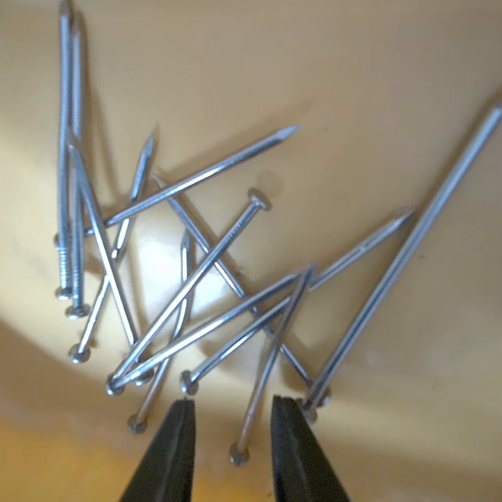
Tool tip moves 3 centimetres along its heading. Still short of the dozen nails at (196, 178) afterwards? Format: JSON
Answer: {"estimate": false}
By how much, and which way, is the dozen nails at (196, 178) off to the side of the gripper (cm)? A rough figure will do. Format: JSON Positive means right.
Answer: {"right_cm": -1}
